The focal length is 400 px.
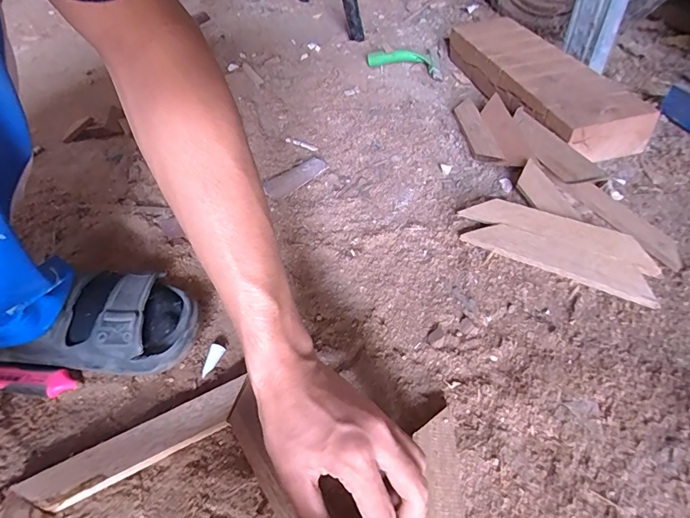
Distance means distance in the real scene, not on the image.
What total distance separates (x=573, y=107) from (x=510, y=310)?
0.362 m

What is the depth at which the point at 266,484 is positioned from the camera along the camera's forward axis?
1.047 ft

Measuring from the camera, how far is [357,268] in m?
0.488

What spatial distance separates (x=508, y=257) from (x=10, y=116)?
454 millimetres

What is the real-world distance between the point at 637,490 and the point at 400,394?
187 millimetres

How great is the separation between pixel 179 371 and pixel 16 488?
0.151 metres

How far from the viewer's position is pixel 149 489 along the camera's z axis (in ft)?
1.114

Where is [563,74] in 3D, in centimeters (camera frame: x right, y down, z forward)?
(36.2, -30.7, 66.4)

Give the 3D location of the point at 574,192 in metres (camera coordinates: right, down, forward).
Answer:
(0.298, -0.086, 0.519)

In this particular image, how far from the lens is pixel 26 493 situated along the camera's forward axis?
331 mm

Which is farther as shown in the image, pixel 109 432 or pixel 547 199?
pixel 547 199

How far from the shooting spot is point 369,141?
0.684 meters

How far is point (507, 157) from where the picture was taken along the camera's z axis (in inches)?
22.96

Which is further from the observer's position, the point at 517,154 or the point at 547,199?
the point at 517,154

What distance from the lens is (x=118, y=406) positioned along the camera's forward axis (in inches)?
15.23

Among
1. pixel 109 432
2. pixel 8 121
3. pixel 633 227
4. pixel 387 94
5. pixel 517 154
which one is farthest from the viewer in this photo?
pixel 387 94

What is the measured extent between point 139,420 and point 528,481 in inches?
13.40

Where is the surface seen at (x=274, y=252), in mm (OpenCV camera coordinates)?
(-51, -4, 291)

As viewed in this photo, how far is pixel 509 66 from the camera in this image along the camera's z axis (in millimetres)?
678

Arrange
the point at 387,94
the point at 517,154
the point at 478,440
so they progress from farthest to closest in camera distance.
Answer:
the point at 387,94, the point at 517,154, the point at 478,440

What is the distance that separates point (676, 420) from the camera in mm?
319

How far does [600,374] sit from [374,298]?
0.226 m

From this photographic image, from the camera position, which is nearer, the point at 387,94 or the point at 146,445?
the point at 146,445
